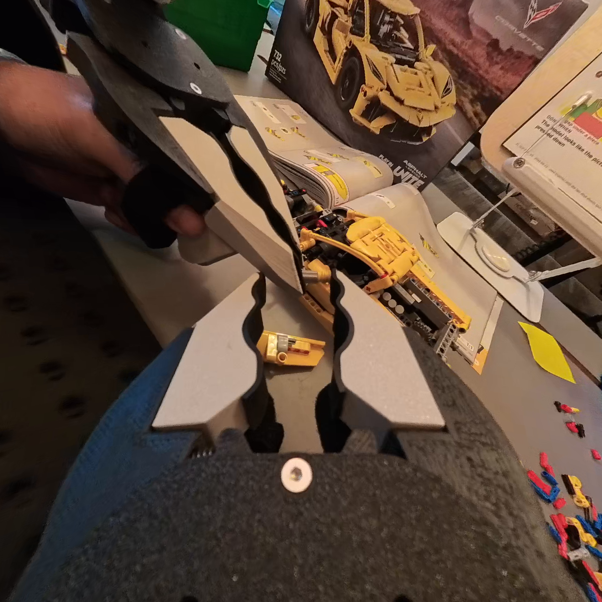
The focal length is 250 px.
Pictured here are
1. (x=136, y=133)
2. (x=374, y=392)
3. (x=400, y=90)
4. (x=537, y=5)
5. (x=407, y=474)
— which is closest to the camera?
(x=407, y=474)

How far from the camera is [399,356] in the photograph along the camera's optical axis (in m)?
0.081

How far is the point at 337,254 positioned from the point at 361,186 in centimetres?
18.2

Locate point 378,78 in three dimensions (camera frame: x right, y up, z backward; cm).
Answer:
(12.6, 35.9, -40.8)

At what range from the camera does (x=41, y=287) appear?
0.139 m

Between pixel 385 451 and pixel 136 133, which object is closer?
pixel 385 451

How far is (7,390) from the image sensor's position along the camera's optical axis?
0.111 m

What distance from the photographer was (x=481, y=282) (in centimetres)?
40.7

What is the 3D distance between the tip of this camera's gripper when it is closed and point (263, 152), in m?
0.082

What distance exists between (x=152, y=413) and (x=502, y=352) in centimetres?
40.1

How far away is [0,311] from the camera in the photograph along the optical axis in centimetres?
12.5

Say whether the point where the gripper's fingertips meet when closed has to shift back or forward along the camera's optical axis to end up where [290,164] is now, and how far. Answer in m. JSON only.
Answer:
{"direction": "forward", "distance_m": 0.172}

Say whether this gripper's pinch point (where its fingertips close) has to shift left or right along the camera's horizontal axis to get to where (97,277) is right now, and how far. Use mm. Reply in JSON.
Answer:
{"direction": "left", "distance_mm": 127}

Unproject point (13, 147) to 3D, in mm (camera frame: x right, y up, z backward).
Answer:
(-153, 82, -135)

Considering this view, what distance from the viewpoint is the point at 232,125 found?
0.147m

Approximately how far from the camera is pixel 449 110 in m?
0.383

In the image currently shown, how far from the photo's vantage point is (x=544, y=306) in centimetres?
45.9

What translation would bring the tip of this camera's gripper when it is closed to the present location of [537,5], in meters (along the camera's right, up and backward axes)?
(0.281, 0.335, -0.147)

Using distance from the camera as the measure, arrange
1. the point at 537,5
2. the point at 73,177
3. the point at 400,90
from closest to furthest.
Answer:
the point at 73,177 < the point at 537,5 < the point at 400,90

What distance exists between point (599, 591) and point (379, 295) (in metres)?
0.288

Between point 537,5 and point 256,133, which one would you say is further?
point 537,5

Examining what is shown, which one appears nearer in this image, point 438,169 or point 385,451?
point 385,451

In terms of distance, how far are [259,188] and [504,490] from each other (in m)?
0.154

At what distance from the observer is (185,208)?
0.402ft

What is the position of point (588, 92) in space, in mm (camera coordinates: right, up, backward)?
(336, 244, -296)

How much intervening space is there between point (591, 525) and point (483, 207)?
143.10 inches

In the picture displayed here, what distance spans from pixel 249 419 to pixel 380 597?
0.151 feet
